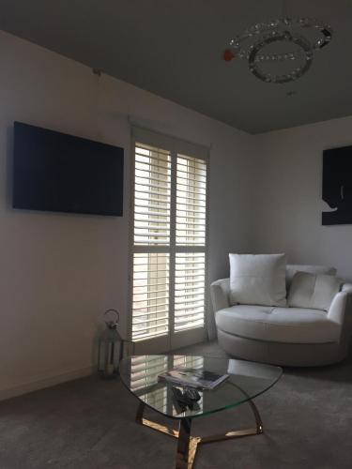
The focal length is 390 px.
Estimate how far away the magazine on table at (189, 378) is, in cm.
211.1
